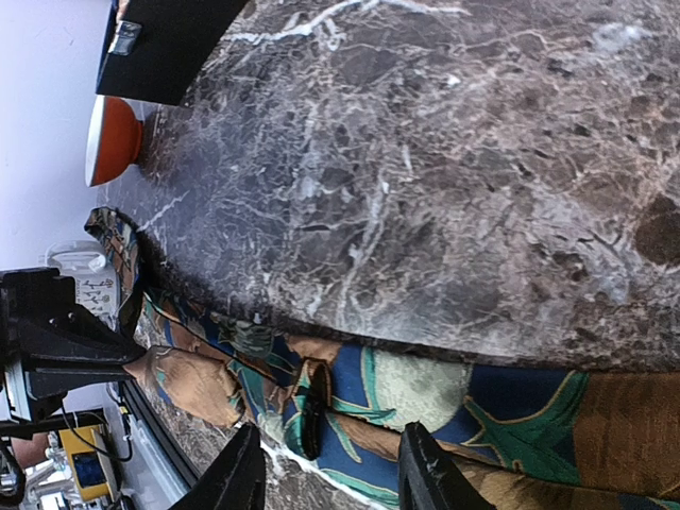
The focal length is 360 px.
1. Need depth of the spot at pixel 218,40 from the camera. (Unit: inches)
It's 9.0 in away.
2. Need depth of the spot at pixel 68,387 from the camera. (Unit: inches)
It's 6.7 in away.
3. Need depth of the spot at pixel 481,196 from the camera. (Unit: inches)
It's 4.0 in away.
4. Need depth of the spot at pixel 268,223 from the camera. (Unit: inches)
It's 7.1 in away.
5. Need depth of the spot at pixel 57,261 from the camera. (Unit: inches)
It's 14.9 in away.
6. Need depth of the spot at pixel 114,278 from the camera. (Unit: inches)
It's 17.1 in away.
